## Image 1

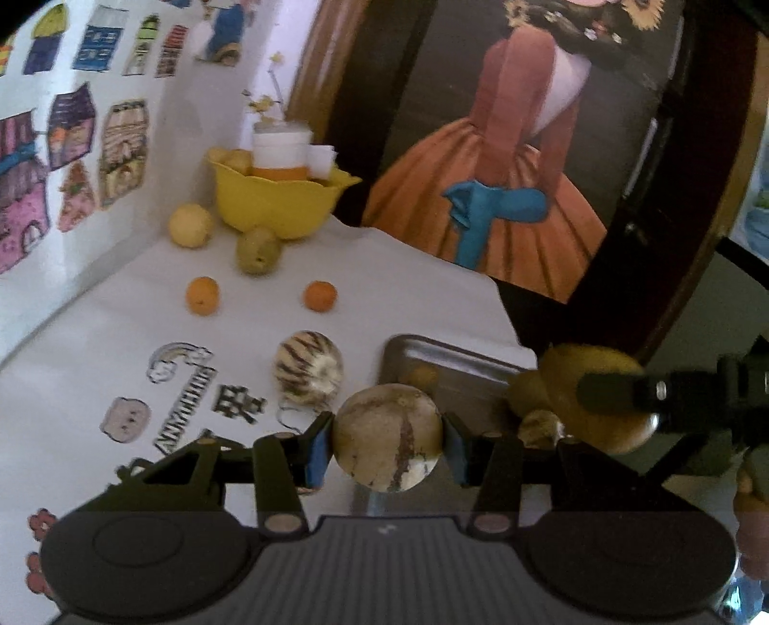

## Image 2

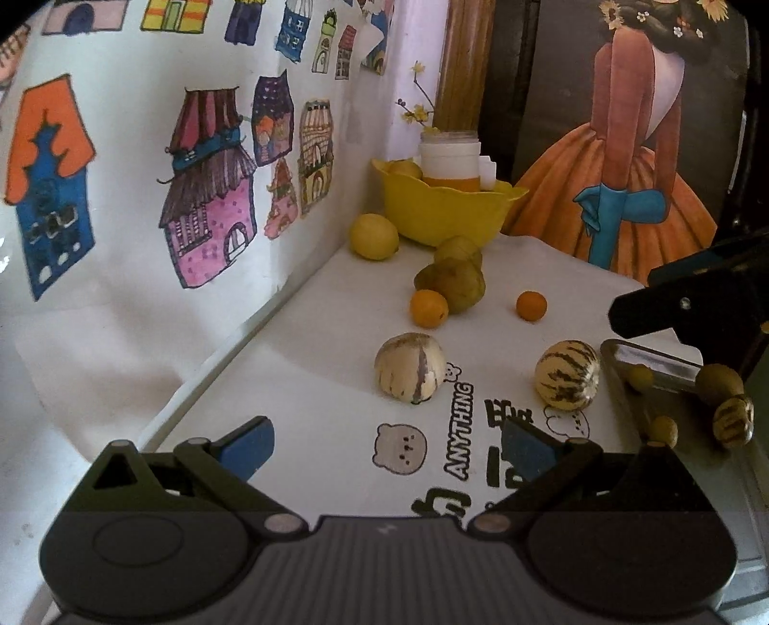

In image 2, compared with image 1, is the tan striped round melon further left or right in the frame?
right
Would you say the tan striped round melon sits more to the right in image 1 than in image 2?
no
